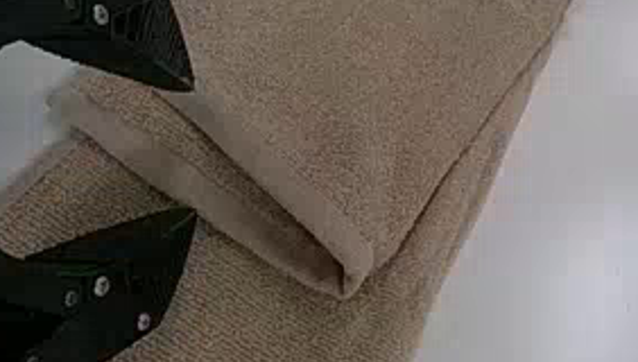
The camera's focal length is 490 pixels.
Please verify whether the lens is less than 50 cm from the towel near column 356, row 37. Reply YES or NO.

YES

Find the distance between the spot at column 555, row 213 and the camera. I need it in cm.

27.3 cm

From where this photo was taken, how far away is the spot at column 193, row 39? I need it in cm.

23.8 cm

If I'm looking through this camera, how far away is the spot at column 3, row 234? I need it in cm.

19.1 cm

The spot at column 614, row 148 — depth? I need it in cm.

30.7 cm

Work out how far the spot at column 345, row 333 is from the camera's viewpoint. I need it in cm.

20.9 cm

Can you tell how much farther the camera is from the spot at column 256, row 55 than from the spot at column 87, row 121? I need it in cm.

3.3 cm

